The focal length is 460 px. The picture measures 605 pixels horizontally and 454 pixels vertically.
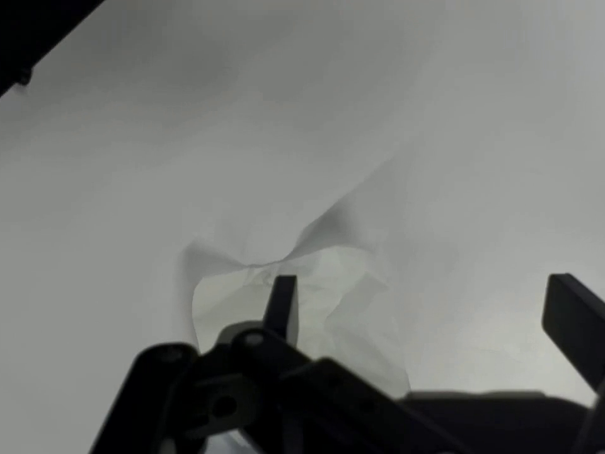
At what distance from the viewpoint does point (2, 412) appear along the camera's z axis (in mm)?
298

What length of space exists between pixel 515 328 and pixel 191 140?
217mm

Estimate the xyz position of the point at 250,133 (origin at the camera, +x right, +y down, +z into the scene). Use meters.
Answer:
(-0.028, -0.051, 0.256)

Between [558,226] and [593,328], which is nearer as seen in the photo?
[593,328]

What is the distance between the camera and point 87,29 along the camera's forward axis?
250 mm

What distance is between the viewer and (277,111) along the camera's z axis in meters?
0.25

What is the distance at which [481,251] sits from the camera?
26.1 cm

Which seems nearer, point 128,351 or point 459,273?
point 459,273

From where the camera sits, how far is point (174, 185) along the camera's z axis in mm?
264

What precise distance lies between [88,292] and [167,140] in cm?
10.2

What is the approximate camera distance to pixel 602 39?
23.4 centimetres

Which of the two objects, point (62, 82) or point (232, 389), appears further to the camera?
point (62, 82)

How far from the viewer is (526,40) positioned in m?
0.24

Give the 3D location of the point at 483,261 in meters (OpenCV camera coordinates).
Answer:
(0.105, 0.020, 0.262)

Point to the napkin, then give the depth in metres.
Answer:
(342, 299), 0.268 metres

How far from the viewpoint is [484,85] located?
0.795 feet

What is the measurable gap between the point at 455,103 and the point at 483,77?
0.78 inches
